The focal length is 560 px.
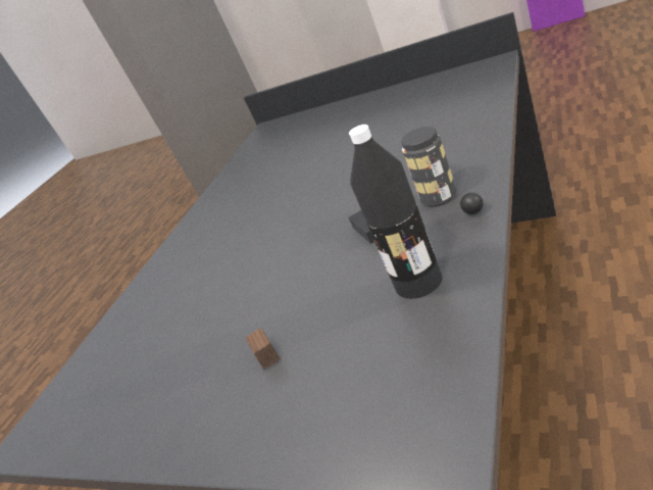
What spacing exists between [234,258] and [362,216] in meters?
0.34

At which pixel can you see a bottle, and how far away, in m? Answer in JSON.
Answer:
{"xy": [393, 217], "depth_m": 0.892}

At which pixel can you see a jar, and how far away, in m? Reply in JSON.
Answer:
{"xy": [429, 166], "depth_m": 1.139}

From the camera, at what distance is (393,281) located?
38.87 inches

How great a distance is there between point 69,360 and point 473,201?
948 millimetres

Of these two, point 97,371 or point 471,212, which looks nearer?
point 471,212

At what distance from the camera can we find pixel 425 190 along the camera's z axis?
1.17m

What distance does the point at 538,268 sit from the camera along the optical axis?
6.136 feet

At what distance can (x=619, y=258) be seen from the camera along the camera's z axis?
1765mm

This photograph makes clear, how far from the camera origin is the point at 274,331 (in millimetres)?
1063

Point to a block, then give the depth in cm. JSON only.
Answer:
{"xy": [262, 348], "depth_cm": 96.7}

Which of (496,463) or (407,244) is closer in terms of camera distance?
(496,463)

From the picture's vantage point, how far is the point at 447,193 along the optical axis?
1.18 m

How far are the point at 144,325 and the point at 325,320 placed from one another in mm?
477

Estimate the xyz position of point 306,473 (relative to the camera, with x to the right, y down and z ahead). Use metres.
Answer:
(-0.027, 0.314, 0.775)

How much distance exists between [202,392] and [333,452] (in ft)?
1.04

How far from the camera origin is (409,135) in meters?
1.16

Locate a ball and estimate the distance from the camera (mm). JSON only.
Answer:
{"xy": [471, 203], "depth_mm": 1090}

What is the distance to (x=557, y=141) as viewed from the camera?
2468 mm

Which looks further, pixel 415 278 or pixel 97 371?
pixel 97 371

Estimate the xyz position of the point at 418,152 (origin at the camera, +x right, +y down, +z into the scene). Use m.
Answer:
(0.184, -0.184, 1.124)
